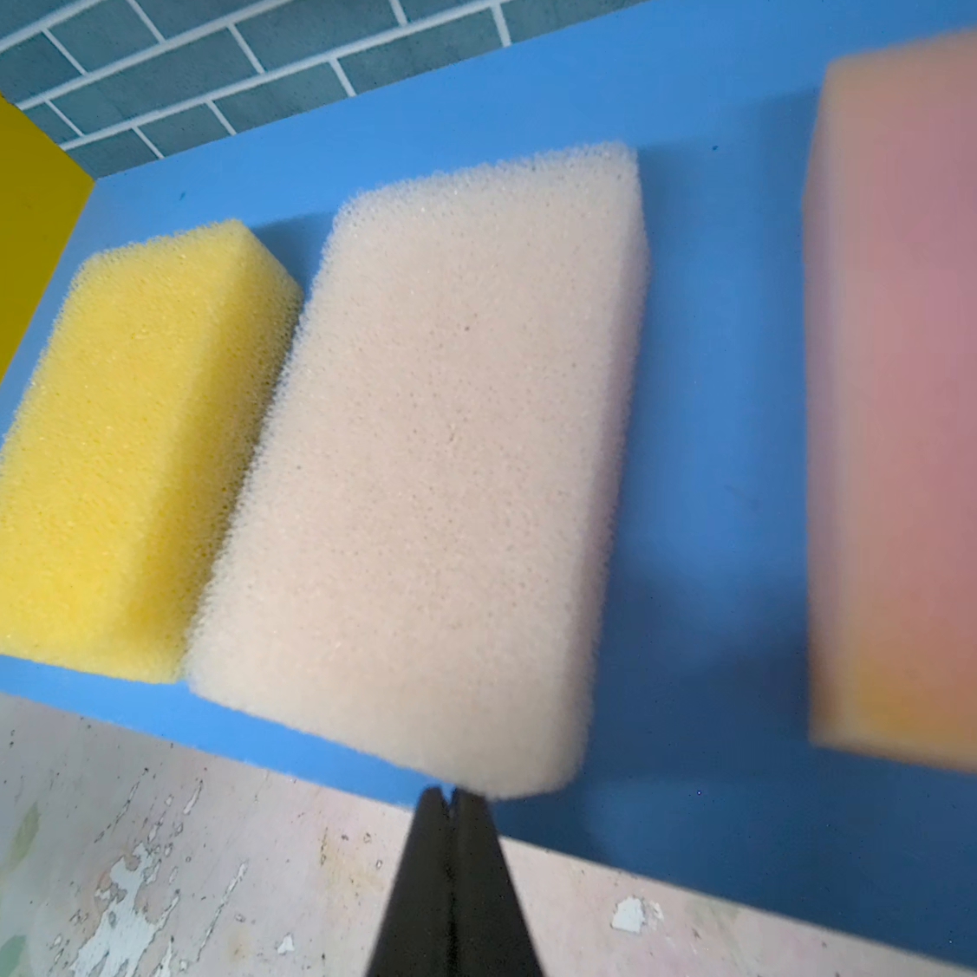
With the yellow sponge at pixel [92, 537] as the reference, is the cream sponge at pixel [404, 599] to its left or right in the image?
Right.
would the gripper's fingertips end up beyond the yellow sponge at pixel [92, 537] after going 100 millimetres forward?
Yes.
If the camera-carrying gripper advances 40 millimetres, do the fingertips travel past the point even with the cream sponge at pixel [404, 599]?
Yes.
